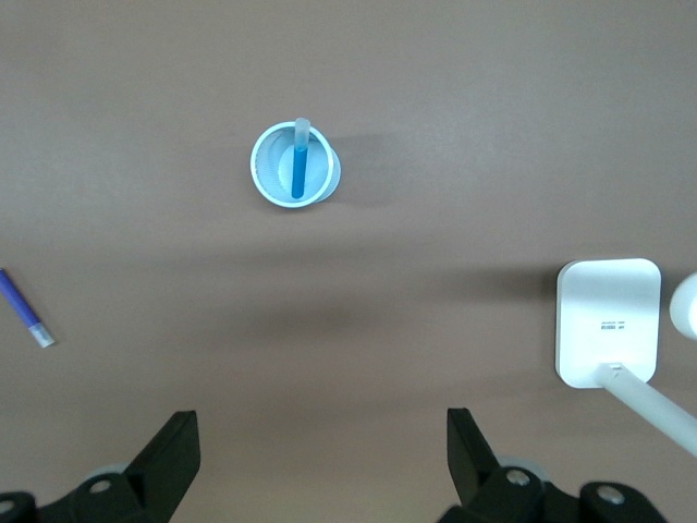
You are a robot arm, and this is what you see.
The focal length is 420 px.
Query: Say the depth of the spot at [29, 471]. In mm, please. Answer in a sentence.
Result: That's 664 mm.
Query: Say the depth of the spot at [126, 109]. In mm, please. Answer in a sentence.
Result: That's 549 mm.
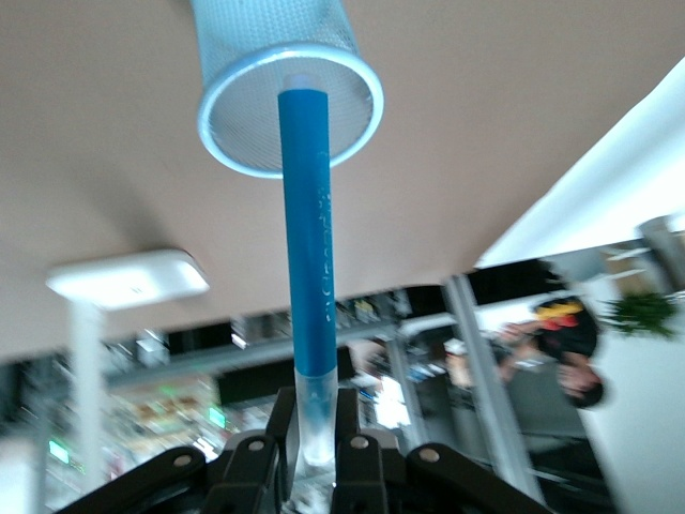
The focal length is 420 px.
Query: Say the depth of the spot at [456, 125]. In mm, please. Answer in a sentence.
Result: That's 391 mm.
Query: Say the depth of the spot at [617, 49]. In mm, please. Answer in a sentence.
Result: That's 342 mm.
